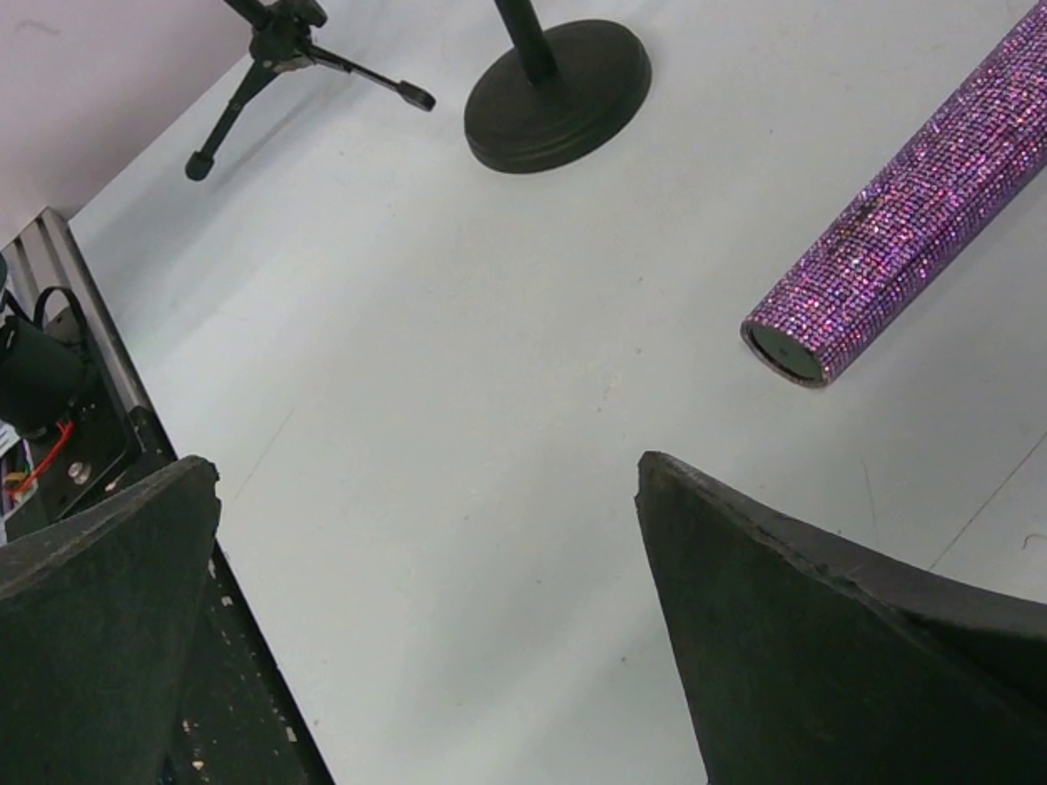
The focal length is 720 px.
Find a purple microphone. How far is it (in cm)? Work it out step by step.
Position in the image: (1039, 87)
Edges: (913, 139), (993, 217)
Apparent size = √((993 - 913)² + (217 - 139)²) = 112 px
Physical size ≈ 3.8 cm
Distance from the camera = focal length · physical size / apparent size = 720 · 3.8 / 112 = 24.4 cm
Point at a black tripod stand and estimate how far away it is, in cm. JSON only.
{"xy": [288, 50], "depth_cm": 44.6}
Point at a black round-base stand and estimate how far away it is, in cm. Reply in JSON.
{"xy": [561, 91], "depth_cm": 39.6}
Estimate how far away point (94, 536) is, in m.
0.097
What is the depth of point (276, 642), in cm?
32.2
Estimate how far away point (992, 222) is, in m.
0.264
